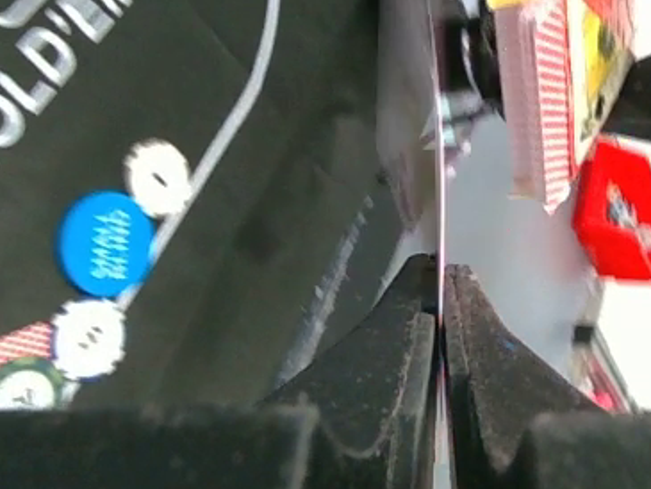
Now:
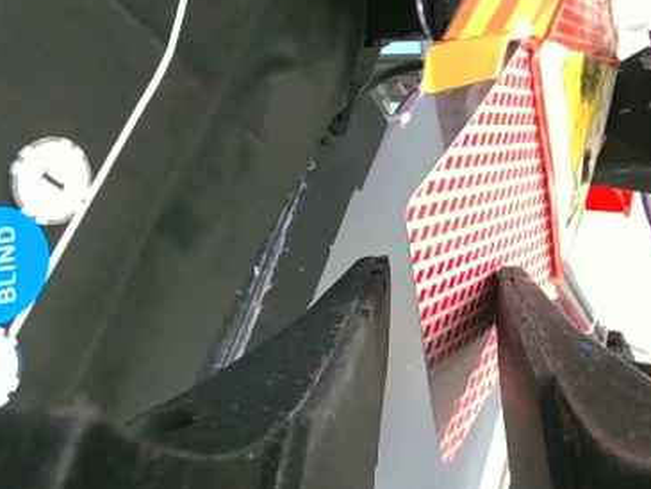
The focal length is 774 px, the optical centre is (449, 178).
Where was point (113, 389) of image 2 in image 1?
[196, 379]
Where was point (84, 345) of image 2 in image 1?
[175, 332]
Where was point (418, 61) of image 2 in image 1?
[463, 117]
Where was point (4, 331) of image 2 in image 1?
[113, 304]
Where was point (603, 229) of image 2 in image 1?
[636, 305]
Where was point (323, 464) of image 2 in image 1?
on the gripper
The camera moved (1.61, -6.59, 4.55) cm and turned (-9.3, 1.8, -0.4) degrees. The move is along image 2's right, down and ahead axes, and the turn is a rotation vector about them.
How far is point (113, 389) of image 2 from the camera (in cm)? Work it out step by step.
Same point in image 1: (196, 379)
Lens distortion: small
Without the rotation = (196, 379) rotated by (9.3, -1.8, 0.4) degrees = (175, 249)
Disparity in y = 249 - 389 = -140 px
Pixels from centre = 249 - 178 = 71 px
Depth = (focal length * move down - pixels from centre * move ahead) / disparity = (774 * (-6.59) - 71 * 4.55) / (-140) = (-5100.66 - 323.05) / (-140) = -5423.71 / (-140) = 38.7 cm
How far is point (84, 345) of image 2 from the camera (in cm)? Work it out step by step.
Same point in image 1: (175, 332)
Lens distortion: small
Without the rotation = (175, 332) rotated by (9.3, -1.8, 0.4) degrees = (152, 203)
Disparity in y = 203 - 345 = -142 px
Pixels from centre = 203 - 178 = 25 px
Depth = (focal length * move down - pixels from centre * move ahead) / disparity = (774 * (-6.59) - 25 * 4.55) / (-142) = (-5100.66 - 113.75) / (-142) = -5214.41 / (-142) = 36.7 cm
